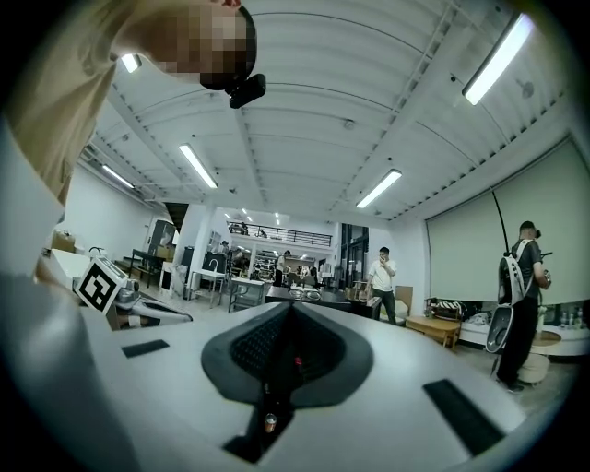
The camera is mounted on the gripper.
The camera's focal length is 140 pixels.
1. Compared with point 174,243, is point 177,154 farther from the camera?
No.
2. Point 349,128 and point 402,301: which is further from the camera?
Point 402,301.
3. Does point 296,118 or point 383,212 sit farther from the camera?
Point 383,212.
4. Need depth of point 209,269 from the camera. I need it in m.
3.28m.
